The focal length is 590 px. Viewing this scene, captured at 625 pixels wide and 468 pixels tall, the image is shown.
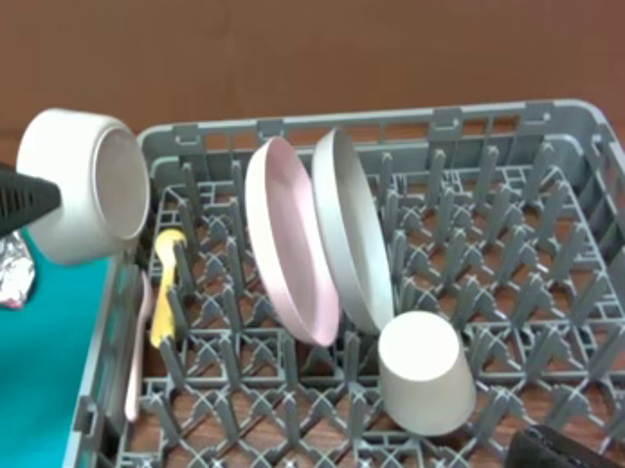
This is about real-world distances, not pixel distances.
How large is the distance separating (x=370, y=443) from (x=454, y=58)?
1.479 ft

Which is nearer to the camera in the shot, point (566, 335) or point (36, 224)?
point (36, 224)

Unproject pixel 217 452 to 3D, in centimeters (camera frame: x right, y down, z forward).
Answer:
(-8.2, 18.7, 49.0)

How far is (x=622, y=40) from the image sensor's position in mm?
695

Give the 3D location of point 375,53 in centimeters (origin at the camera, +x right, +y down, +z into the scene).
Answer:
(7.1, -21.3, 70.7)

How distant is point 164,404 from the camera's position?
48.1 centimetres

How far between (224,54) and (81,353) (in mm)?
389

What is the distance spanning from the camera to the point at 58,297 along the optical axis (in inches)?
24.44

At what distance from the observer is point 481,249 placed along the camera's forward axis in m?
0.637

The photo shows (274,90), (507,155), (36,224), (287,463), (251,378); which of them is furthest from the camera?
(274,90)

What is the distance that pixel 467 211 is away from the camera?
650 mm

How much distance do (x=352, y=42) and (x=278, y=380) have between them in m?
0.401

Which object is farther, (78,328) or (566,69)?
(566,69)

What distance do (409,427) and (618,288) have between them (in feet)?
0.841

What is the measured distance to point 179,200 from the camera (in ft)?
2.070

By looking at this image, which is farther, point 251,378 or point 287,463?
point 251,378

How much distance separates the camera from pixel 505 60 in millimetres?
714

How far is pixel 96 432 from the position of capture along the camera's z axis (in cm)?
44.3

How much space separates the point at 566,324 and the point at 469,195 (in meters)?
0.173

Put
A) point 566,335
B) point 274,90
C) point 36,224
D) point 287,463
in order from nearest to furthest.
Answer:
point 36,224 < point 287,463 < point 566,335 < point 274,90

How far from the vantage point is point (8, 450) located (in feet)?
1.669

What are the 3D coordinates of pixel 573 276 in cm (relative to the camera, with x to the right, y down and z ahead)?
(25.3, 4.2, 61.3)

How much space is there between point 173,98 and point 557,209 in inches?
18.56
